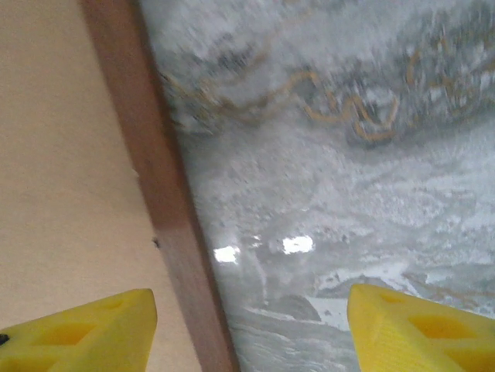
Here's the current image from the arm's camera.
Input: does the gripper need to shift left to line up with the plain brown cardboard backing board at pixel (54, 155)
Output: yes
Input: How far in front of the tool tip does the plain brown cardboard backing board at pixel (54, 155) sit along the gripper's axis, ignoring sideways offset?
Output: The plain brown cardboard backing board at pixel (54, 155) is 0.044 metres ahead.
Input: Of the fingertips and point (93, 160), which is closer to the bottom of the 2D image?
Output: The fingertips are nearer the bottom of the 2D image than point (93, 160).
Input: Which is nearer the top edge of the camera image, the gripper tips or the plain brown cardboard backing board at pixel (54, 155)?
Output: The plain brown cardboard backing board at pixel (54, 155) is closer to the top edge than the gripper tips.
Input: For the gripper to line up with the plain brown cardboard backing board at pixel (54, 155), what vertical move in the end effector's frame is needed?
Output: A correction of 0.032 metres up.
